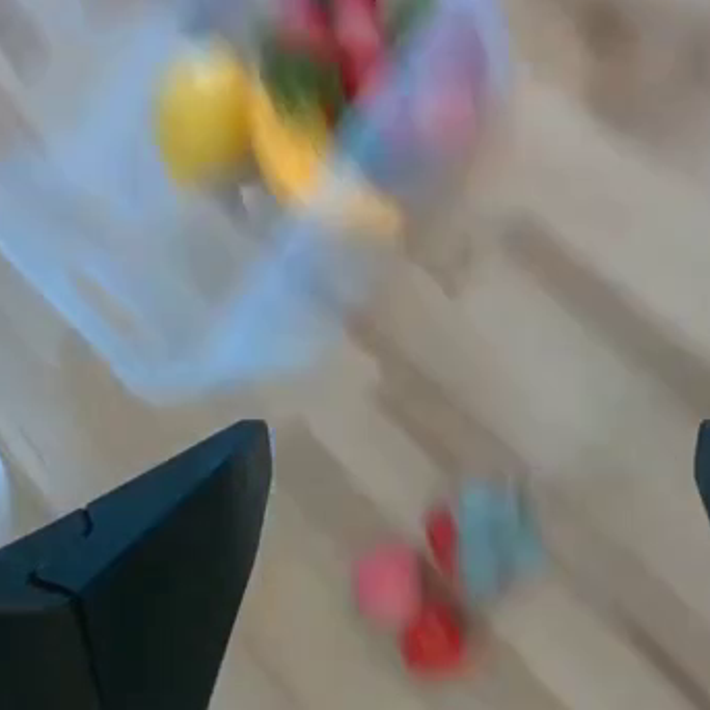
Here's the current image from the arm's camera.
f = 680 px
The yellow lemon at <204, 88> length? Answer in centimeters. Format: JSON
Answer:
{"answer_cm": 5.6}
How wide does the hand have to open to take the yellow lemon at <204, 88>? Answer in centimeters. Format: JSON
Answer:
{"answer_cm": 3.8}
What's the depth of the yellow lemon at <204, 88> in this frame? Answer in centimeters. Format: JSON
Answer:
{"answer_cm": 28.6}
